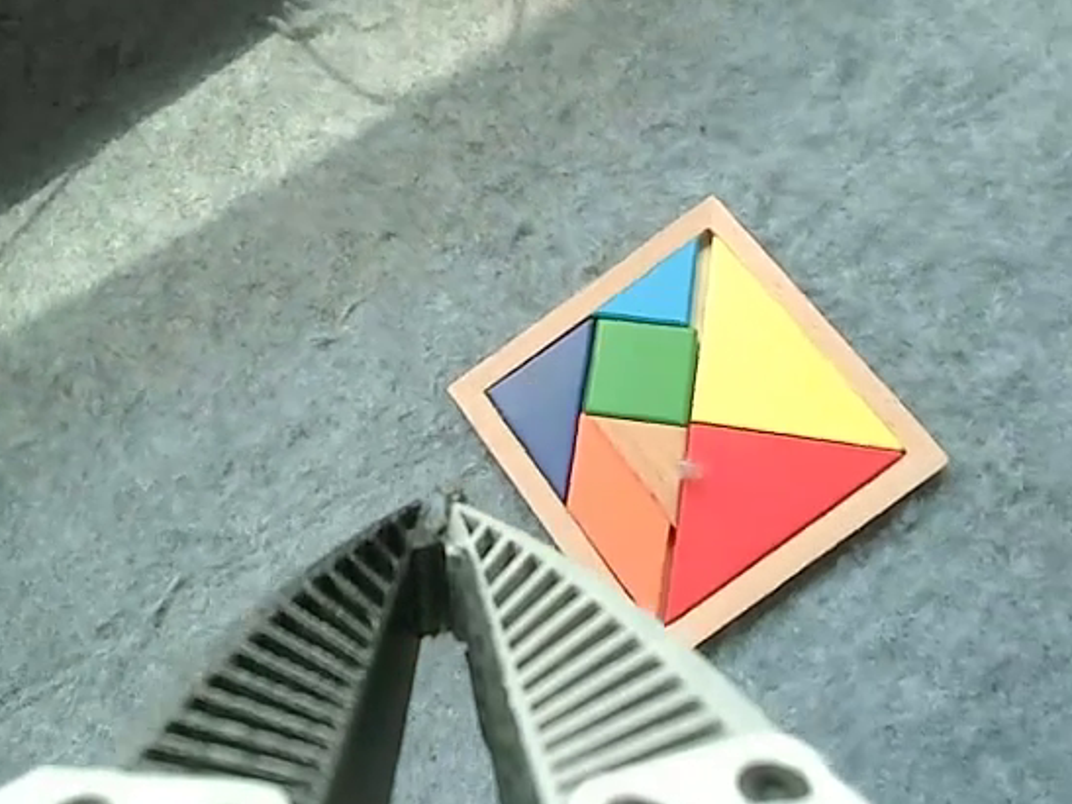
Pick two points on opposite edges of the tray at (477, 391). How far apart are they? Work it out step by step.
True span ≈ 12.2 cm
Edge pixels: (592, 283), (802, 571)
Span in the image = √((802 - 592)² + (571 - 283)²) = 356 px
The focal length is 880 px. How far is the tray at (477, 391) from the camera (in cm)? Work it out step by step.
Distance from the camera = focal length × true span / span in the image = 880 × 12.2 / 356 = 30.2 cm
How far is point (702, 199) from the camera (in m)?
0.334
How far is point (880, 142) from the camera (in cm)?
32.7
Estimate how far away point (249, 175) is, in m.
0.371
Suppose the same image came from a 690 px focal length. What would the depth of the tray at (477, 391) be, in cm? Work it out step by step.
Distance from the camera = focal length × true span / span in the image = 690 × 12.2 / 356 = 23.6 cm
